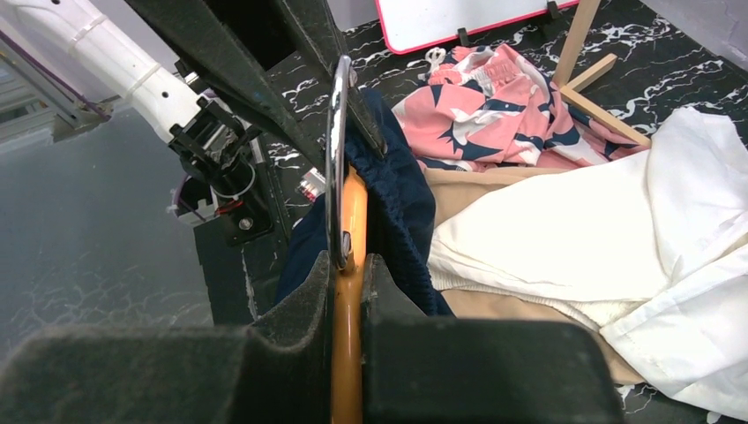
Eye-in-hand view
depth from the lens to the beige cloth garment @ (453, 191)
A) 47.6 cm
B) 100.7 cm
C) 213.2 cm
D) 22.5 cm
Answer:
A
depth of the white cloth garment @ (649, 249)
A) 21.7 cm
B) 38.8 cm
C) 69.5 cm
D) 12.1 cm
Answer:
B
